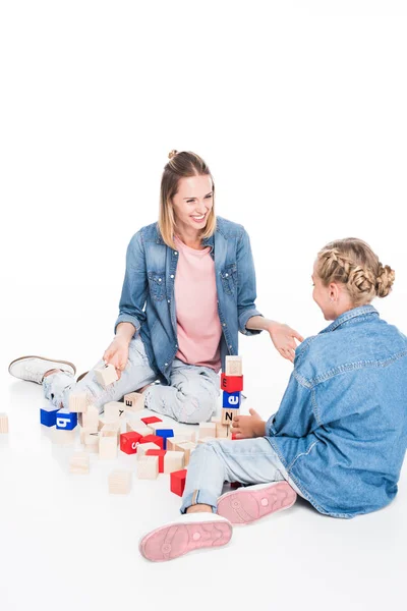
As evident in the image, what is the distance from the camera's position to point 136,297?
10.4 feet

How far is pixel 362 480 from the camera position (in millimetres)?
2080

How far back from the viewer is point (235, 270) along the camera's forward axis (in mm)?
3115

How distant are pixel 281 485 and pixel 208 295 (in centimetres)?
116

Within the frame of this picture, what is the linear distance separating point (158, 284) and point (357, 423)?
4.30 ft

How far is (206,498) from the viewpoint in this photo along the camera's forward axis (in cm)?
201

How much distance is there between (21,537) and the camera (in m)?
2.01

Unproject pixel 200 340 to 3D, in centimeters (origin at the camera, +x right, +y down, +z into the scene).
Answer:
(-1, 15, 318)

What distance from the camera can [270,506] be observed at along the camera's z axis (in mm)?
2078

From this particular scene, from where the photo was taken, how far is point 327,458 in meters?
2.05

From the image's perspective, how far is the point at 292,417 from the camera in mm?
2148

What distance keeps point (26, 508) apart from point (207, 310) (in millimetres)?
1228

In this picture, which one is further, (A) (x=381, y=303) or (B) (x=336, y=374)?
(A) (x=381, y=303)

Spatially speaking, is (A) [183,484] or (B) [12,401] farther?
(B) [12,401]

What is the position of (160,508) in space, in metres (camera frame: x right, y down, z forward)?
(-0.13, 0.62, 2.20)

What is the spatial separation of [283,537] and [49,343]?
2.32m

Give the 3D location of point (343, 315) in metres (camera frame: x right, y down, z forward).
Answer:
(0.41, 0.03, 2.12)

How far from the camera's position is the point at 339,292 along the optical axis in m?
2.13

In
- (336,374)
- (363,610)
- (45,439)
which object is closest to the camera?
(363,610)

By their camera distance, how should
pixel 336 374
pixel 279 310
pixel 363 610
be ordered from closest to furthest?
pixel 363 610
pixel 336 374
pixel 279 310

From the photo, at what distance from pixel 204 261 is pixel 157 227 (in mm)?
255

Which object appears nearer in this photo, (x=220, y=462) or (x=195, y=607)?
(x=195, y=607)

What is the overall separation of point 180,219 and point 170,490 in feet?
3.91
